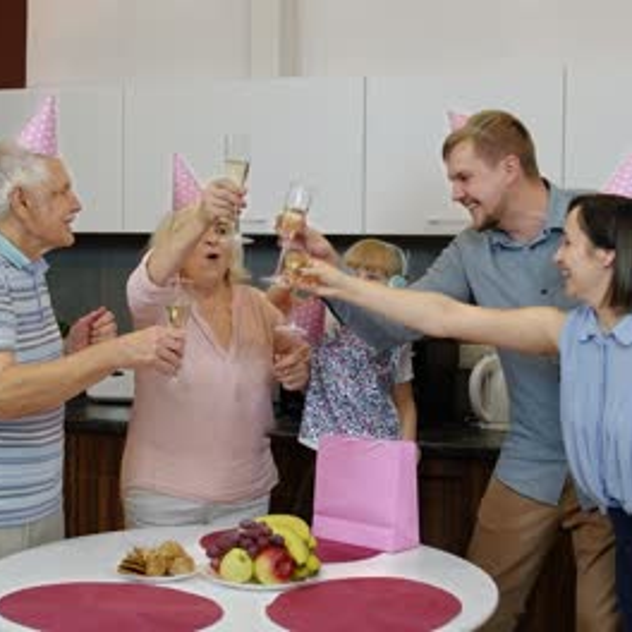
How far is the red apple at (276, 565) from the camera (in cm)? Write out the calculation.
Endpoints: (253, 566), (295, 566)
Actual size ≈ 7.6 cm
Size in the image = 295 - 253 = 42 px
Focal length ≈ 1220 px
Distance from the camera = focal length · actual size / size in the image = 1220 · 7.6 / 42 = 220.8 cm
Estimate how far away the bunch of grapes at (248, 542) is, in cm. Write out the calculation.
Endpoints: (206, 555), (274, 532)
Actual size ≈ 12.9 cm
Size in the image = √((274 - 206)² + (555 - 532)²) = 72 px
Distance from the camera = focal length · actual size / size in the image = 1220 · 12.9 / 72 = 218.6 cm
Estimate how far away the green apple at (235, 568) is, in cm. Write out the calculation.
Endpoints: (235, 547), (235, 583)
Actual size ≈ 6.3 cm
Size in the image = 583 - 547 = 36 px
Distance from the camera = focal length · actual size / size in the image = 1220 · 6.3 / 36 = 213.5 cm
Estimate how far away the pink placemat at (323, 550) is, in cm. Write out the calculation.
Endpoints: (203, 536), (372, 557)
Actual size ≈ 33.8 cm
Size in the image = √((372 - 203)² + (557 - 536)²) = 170 px
Distance from the camera = focal length · actual size / size in the image = 1220 · 33.8 / 170 = 242.6 cm
